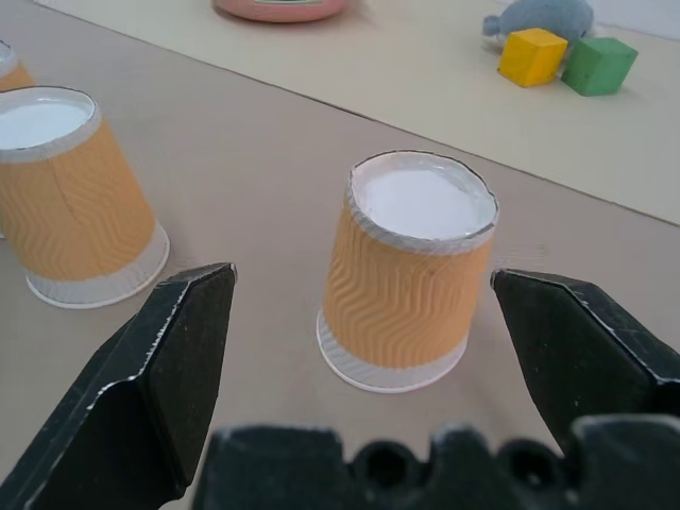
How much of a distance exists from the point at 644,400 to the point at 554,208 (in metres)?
0.260

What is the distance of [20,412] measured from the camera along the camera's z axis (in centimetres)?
17.1

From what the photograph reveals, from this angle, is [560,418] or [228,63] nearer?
[560,418]

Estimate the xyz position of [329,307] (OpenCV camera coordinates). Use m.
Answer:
(-0.002, 0.024, 0.177)

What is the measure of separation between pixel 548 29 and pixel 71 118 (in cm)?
44.4

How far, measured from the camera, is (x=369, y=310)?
15.8 centimetres

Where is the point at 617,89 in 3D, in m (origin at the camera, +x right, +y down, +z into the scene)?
(0.290, -0.165, 0.426)

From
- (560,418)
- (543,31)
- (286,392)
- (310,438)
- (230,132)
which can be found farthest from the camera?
(543,31)

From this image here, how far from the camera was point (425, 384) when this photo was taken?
0.619ft

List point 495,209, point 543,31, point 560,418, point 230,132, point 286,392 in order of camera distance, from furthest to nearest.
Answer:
point 543,31, point 230,132, point 286,392, point 495,209, point 560,418

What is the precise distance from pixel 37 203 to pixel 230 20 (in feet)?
1.380

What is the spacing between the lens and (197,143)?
1.047ft

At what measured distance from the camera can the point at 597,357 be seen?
0.067 meters

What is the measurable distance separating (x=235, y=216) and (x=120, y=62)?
26.5cm

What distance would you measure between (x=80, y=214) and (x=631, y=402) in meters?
0.204

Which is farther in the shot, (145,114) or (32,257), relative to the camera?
(145,114)

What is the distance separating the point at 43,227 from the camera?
0.182 metres

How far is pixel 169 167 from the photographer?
0.295m

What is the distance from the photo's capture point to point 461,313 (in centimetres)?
16.4

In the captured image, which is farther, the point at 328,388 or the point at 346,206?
the point at 328,388

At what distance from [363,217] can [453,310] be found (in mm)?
50

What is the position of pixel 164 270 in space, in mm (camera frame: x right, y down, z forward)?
(-94, 10, 230)

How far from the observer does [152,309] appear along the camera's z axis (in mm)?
69
